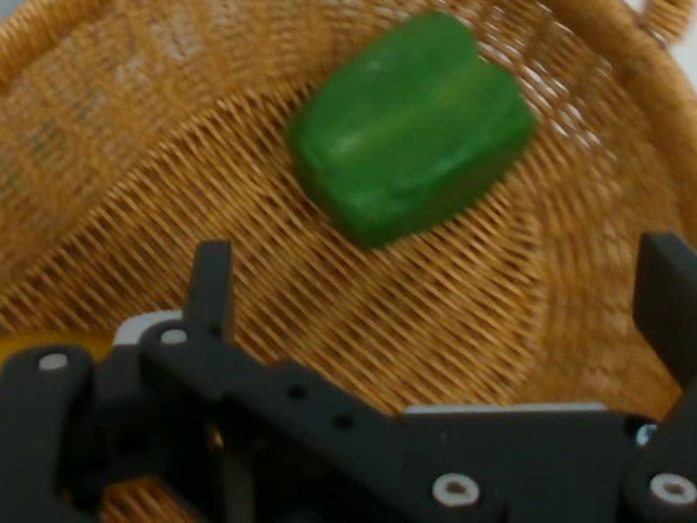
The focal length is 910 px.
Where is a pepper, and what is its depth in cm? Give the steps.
Position in the image: (410, 126)
Opposite edges: (325, 212), (486, 61)
Size in the image = sqrt((486 - 325)^2 + (212 - 61)^2) = 221 px
Actual size ≈ 7.4 cm
Distance = focal length * actual size / size in the image = 910 * 7.4 / 221 = 30.5 cm
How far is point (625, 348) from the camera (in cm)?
31.5
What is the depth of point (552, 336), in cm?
33.5
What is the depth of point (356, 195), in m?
0.300
